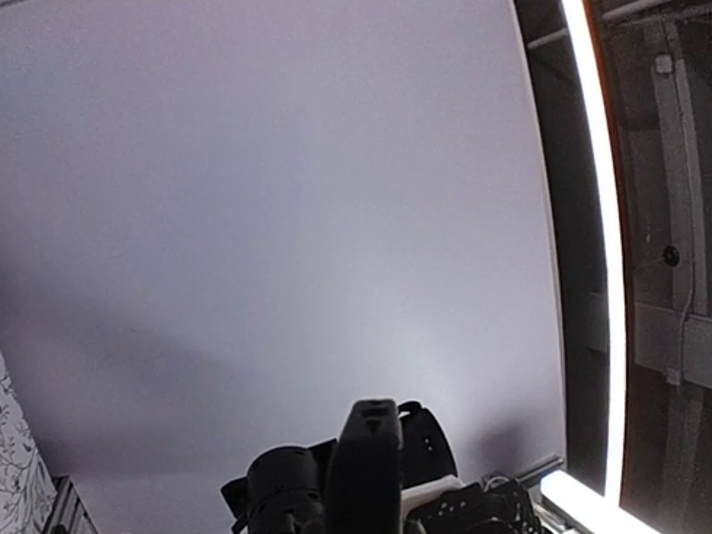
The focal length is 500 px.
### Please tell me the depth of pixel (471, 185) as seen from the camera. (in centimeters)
roughly 81.6 centimetres

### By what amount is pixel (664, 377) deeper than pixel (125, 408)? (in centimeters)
roughly 158.6 centimetres

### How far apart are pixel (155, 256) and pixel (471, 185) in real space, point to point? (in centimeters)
roughly 51.5 centimetres

